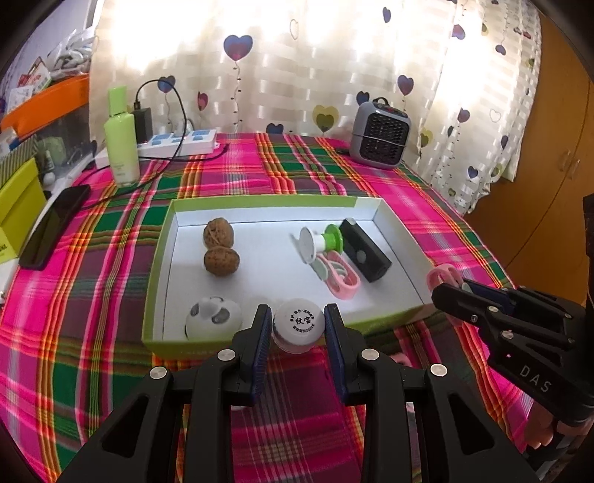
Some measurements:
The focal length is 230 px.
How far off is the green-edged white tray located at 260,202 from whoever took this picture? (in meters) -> about 0.225 metres
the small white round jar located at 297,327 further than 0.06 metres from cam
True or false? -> true
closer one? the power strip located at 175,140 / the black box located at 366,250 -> the black box
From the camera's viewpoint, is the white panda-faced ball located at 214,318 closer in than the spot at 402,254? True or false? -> true
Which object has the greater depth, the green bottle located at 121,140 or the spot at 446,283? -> the green bottle located at 121,140
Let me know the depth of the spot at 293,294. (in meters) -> about 0.188 metres
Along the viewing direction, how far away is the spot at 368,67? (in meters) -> about 0.407 metres
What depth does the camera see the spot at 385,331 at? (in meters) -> about 0.176 metres
